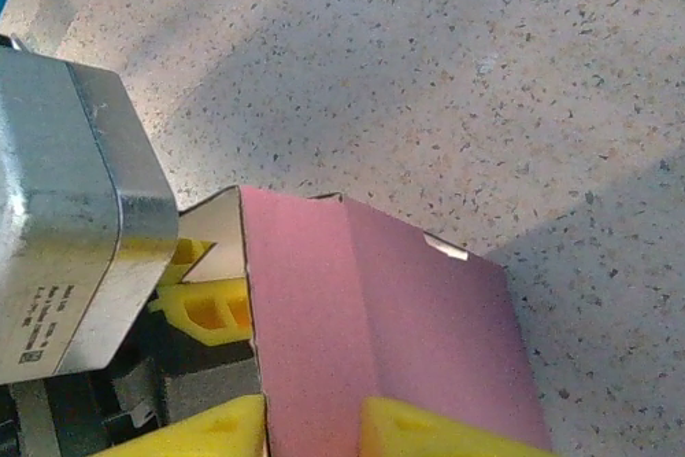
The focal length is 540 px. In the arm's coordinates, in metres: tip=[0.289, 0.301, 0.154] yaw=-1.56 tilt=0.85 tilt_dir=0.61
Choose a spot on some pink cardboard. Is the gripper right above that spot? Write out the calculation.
Pink cardboard: at (366, 313)
Spot straight below the gripper: (316, 423)
Gap right in the picture ≈ 0.003 m
Gap up in the picture ≈ 0.020 m
Picture right, in the arm's axes = (cos(yaw), sin(yaw)) = (cos(-1.56), sin(-1.56)) = (0.011, -1.000)
Picture up, in the arm's axes = (-sin(yaw), cos(yaw)) = (1.000, 0.011)
Move = gap right * picture right + gap up * picture up = 0.003 * (0.011, -1.000) + 0.020 * (1.000, 0.011) = (0.020, -0.003) m
Goal = tip + move = (0.289, 0.301) + (0.020, -0.003) = (0.309, 0.298) m
Distance to move = sqrt(0.020^2 + (-0.003)^2) = 0.02022 m
Lined up (within 0.02 m)? 0.02022 >= 0.02, so no
